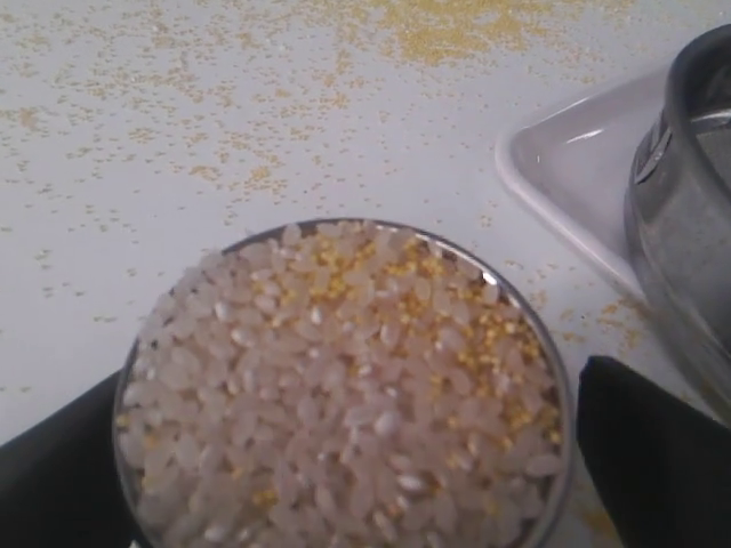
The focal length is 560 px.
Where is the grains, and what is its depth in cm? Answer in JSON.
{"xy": [343, 388], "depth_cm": 8.3}
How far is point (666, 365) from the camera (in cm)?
17.9
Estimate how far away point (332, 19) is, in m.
0.31
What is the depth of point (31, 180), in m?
0.22
